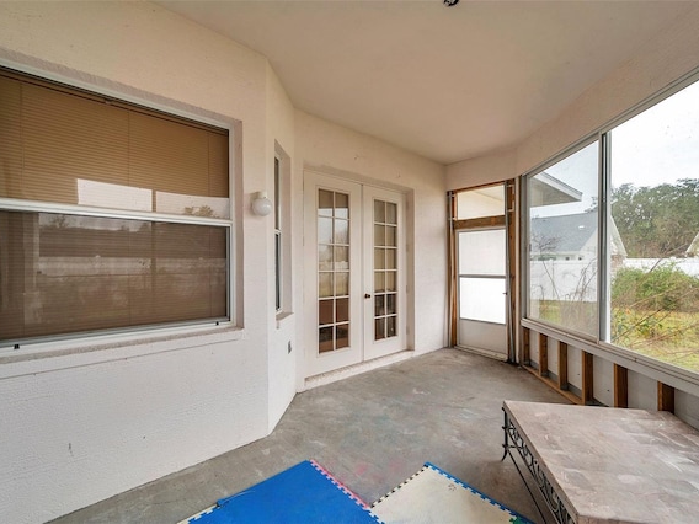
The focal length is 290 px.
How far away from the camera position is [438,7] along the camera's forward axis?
179 centimetres

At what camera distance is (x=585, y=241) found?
2.67 metres

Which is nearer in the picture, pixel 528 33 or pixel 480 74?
pixel 528 33

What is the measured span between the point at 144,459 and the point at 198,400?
40 centimetres

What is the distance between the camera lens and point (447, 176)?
15.4 feet

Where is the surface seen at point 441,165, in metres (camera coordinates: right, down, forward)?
(1.48, -1.54, 4.64)

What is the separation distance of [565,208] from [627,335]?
138cm

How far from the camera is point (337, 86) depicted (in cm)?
267

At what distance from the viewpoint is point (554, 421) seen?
1749mm

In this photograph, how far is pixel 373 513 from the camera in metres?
1.61

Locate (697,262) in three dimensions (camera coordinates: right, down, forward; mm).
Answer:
(2138, 4, 1703)

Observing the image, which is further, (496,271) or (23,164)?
(496,271)

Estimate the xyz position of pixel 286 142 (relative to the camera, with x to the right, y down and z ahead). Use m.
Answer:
(-0.59, -1.15, 2.85)

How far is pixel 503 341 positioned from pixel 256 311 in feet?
11.7

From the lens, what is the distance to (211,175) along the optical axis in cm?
223

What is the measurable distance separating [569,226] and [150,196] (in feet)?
12.0

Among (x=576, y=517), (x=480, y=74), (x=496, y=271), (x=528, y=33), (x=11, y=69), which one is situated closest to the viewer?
(x=576, y=517)

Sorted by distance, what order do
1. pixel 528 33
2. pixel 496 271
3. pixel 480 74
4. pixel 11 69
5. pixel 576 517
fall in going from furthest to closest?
1. pixel 496 271
2. pixel 480 74
3. pixel 528 33
4. pixel 11 69
5. pixel 576 517

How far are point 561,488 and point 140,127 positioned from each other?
119 inches

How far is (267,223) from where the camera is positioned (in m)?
2.35

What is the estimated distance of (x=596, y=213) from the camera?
8.26 feet

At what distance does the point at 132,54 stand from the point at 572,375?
4417 millimetres

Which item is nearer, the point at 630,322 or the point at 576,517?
the point at 576,517
